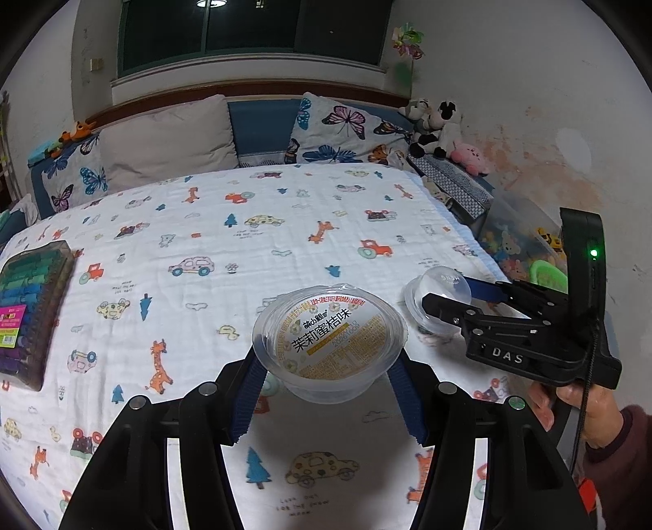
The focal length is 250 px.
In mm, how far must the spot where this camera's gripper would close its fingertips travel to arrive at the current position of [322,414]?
78

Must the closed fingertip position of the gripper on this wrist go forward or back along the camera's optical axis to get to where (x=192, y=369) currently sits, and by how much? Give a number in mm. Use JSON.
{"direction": "forward", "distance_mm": 46}

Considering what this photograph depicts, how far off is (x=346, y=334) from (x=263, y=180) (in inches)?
14.43

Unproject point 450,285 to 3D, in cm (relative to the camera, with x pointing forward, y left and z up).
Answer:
(21.9, -11.9, -0.8)

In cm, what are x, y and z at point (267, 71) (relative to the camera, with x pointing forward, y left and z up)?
(125.6, 39.8, 140.9)

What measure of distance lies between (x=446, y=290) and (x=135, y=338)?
29.8 centimetres

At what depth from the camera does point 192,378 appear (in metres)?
0.17

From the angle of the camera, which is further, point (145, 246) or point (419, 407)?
point (145, 246)

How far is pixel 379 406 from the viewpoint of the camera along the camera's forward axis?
17.7cm

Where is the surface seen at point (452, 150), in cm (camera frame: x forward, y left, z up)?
(101.8, -63.6, 63.3)

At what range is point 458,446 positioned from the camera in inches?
1.91

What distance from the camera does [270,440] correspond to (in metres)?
0.15

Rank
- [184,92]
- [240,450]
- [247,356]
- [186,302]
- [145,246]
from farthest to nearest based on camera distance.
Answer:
[184,92] > [145,246] > [186,302] > [240,450] > [247,356]

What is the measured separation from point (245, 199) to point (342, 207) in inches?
5.83

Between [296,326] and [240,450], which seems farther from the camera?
[240,450]

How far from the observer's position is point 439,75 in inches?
40.68

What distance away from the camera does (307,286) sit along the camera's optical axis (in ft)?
0.83

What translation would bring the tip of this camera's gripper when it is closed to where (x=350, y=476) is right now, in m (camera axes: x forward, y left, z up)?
(0.006, -0.018, -0.107)

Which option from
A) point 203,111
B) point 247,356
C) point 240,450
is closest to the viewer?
point 247,356

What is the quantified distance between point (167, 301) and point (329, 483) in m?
0.22

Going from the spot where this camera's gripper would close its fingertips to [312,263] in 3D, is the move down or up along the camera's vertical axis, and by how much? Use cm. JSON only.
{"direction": "up", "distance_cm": 4.9}

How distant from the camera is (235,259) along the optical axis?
0.27 meters

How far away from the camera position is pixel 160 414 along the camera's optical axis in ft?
0.20

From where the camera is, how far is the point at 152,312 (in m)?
0.20

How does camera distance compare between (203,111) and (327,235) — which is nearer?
(327,235)

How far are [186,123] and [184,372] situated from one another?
3.229 feet

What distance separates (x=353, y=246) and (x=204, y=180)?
29.5 centimetres
